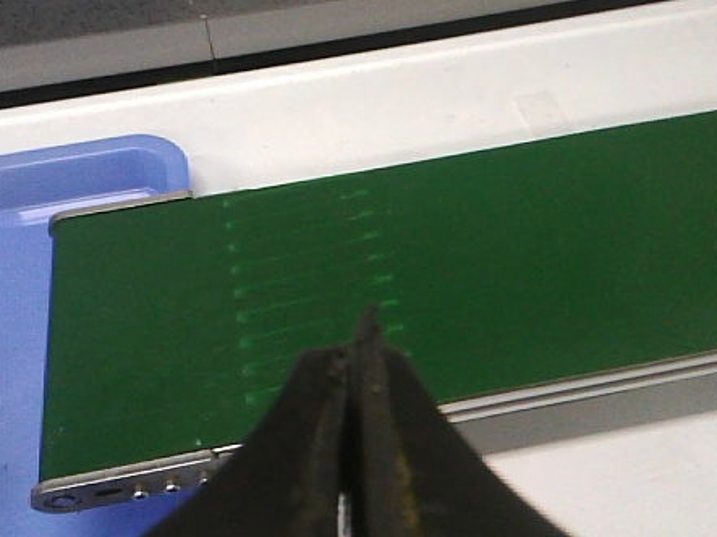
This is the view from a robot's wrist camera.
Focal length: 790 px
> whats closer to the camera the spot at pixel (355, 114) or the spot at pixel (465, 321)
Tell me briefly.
I'd say the spot at pixel (465, 321).
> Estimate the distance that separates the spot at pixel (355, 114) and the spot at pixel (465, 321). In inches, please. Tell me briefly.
About 9.1 inches apart.
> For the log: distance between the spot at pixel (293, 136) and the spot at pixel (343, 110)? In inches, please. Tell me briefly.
Straight line: 1.7 inches.
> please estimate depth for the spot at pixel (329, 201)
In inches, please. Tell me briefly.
Approximately 17.2 inches.
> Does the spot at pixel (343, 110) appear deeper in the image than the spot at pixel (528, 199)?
yes
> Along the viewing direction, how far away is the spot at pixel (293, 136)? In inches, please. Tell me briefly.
The camera is 22.1 inches from the spot at pixel (293, 136).
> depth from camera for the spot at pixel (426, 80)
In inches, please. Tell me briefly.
The camera is 23.1 inches from the spot at pixel (426, 80).
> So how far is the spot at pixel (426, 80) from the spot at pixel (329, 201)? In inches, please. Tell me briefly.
Roughly 7.7 inches in a straight line.
